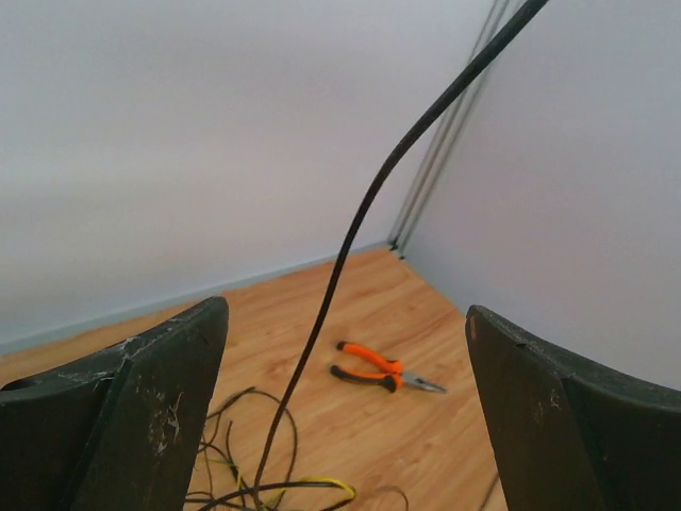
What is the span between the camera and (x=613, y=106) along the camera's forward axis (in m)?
0.584

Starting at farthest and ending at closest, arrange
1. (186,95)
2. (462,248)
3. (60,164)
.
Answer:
(462,248), (186,95), (60,164)

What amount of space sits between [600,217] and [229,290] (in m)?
0.574

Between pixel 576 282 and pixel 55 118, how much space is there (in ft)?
2.384

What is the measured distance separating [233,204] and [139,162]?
142 mm

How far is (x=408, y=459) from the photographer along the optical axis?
48.7 centimetres

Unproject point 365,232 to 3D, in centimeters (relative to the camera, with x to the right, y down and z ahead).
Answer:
(3.7, -5.3, 82.6)

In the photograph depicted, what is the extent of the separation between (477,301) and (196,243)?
1.773 ft

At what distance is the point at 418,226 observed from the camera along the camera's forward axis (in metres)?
0.879

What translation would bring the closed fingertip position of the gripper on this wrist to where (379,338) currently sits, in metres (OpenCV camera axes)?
(0.050, 0.101, 0.485)

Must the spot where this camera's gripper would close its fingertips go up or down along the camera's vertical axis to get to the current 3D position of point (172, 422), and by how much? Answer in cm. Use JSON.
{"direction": "down", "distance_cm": 2.3}

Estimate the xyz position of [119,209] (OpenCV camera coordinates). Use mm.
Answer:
(-251, -55, 455)

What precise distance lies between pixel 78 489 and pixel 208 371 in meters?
0.059

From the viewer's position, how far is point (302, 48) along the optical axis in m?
0.479

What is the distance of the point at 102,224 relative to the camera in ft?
1.486

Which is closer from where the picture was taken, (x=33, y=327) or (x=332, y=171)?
(x=33, y=327)

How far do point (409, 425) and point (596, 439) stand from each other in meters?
0.490

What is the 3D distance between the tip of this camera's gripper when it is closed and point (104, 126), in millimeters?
364

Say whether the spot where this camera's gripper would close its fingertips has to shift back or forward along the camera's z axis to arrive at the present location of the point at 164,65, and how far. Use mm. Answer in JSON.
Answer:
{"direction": "forward", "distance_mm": 243}

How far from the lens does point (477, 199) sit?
770 mm

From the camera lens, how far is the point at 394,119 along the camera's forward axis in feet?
2.186

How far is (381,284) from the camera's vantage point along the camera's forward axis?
2.435 ft

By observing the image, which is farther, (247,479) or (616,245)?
(616,245)

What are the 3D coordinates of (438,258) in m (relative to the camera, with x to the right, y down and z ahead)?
(0.190, -0.002, 0.861)

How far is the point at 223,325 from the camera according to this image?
14.8cm

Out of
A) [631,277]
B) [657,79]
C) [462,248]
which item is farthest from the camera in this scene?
[462,248]

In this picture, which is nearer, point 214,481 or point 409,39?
point 214,481
